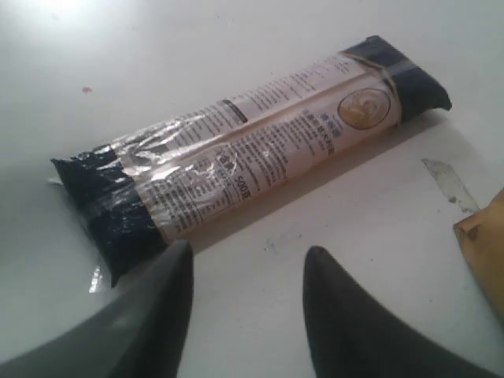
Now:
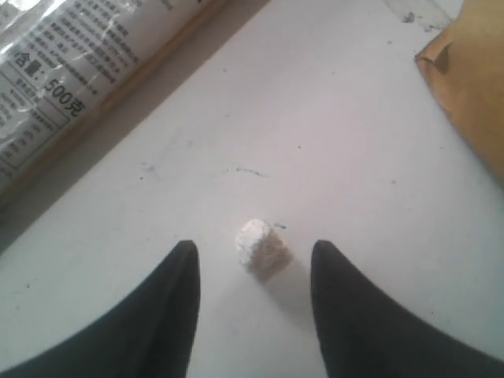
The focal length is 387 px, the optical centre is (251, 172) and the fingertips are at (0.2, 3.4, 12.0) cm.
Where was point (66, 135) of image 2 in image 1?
[234, 209]
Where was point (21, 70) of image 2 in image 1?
[222, 165]
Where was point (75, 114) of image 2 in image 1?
[244, 199]
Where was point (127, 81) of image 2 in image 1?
[276, 188]
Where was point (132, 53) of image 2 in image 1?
[285, 173]
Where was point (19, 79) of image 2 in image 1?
[219, 170]
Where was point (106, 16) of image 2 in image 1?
[278, 149]
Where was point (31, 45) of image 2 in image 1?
[231, 153]
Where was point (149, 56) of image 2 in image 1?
[292, 177]
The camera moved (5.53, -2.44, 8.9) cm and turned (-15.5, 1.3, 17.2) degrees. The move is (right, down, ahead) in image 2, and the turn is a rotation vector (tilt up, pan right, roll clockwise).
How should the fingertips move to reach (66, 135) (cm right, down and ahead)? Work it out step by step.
In image 1: (234, 209)
Lens distortion: small
With the camera's turn undone = (234, 209) rotated by (15.5, -1.3, -17.2) degrees = (221, 110)
Disparity in x = 221 - 66 = 155 px
Pixels from centre = 221 - 251 = -30 px
Depth = (focal length * move right - pixels from centre * move ahead) / disparity = (387 * 5.53 - (-30) * 8.9) / 155 = (2140.11 - (-267)) / 155 = 2407.11 / 155 = 15.5 cm
Right of the camera = (x - centre x) * depth / focal length = (66 - 251) * 15.5 / 387 = -7.4 cm
Down from the camera = (y - centre y) * depth / focal length = (135 - 172) * 15.5 / 387 = -1.5 cm
From the fingertips = (right, down, depth) - fingertips = (-7.4, -1.5, 15.5) - (0.2, 3.4, 12.0) = (-7.6, -4.9, 3.5) cm
Between the fingers? no
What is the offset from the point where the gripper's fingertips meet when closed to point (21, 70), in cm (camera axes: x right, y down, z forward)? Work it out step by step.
In image 1: (222, 165)
Lens distortion: small
With the camera's turn undone = (222, 165) rotated by (15.5, -1.3, -17.2) degrees = (195, 69)
Disparity in x = 195 - 21 = 174 px
Pixels from centre = 195 - 251 = -56 px
Depth = (focal length * move right - pixels from centre * move ahead) / disparity = (387 * 5.53 - (-56) * 8.9) / 174 = (2140.11 - (-498.4)) / 174 = 2638.51 / 174 = 15.2 cm
Right of the camera = (x - centre x) * depth / focal length = (21 - 251) * 15.2 / 387 = -9.0 cm
Down from the camera = (y - centre y) * depth / focal length = (70 - 172) * 15.2 / 387 = -4.0 cm
From the fingertips = (right, down, depth) - fingertips = (-9.0, -4.0, 15.2) - (0.2, 3.4, 12.0) = (-9.2, -7.4, 3.2) cm
Between the fingers? no
